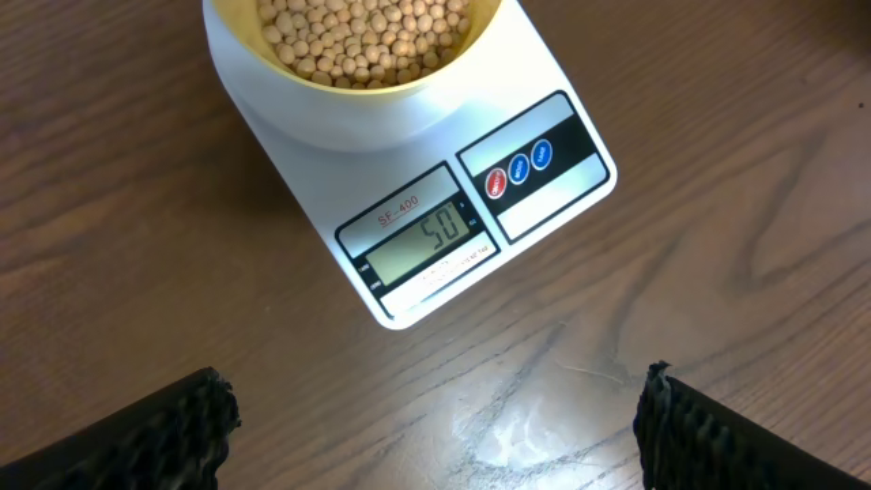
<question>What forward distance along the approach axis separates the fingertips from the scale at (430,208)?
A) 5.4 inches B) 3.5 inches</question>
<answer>A) 5.4 inches</answer>
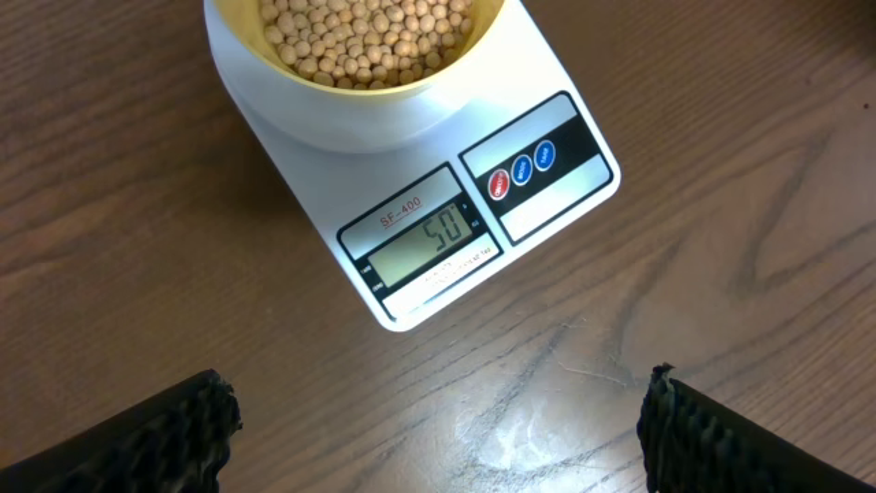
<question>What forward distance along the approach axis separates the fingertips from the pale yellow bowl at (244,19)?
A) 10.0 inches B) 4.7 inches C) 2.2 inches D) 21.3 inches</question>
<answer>B) 4.7 inches</answer>
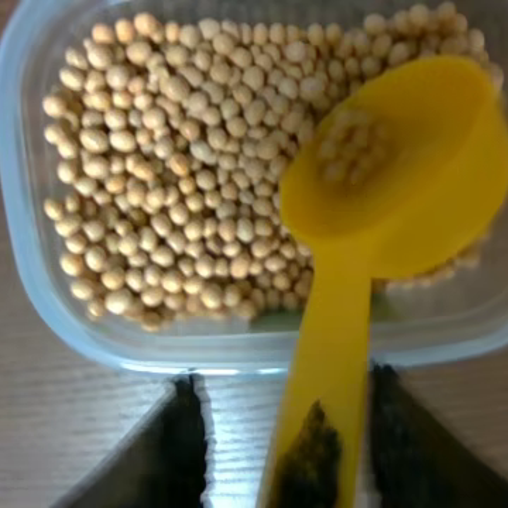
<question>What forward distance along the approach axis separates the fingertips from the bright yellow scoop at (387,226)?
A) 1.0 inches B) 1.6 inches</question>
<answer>B) 1.6 inches</answer>
